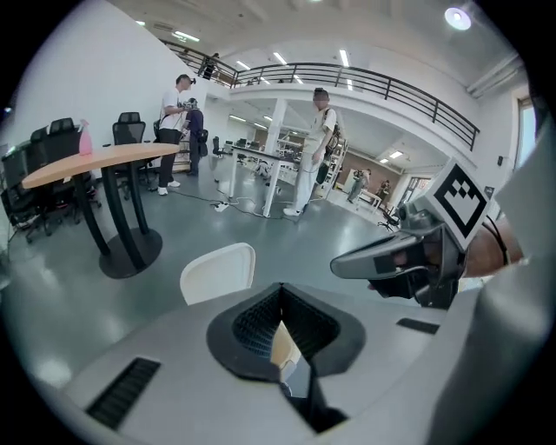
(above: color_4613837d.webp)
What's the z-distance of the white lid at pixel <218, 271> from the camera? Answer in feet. roughly 0.9 feet
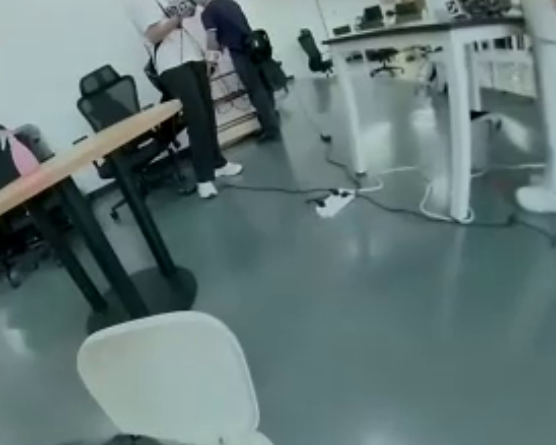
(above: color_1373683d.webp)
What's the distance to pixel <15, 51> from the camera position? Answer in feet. roughly 6.9 feet
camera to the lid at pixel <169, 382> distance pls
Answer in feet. roughly 1.0 feet
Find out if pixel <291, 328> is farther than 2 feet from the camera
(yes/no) yes
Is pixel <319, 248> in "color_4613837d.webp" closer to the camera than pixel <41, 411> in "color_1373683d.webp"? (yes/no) no
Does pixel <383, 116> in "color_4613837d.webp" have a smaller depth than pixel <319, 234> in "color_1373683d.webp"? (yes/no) no
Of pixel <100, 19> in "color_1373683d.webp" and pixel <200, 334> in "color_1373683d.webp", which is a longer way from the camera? pixel <100, 19> in "color_1373683d.webp"
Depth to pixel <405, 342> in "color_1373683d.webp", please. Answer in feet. roughly 2.9 feet
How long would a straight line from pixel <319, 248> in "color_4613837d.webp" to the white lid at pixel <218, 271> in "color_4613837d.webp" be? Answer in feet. roughly 4.1 feet
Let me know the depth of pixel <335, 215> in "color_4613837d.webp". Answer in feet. roughly 7.9 feet
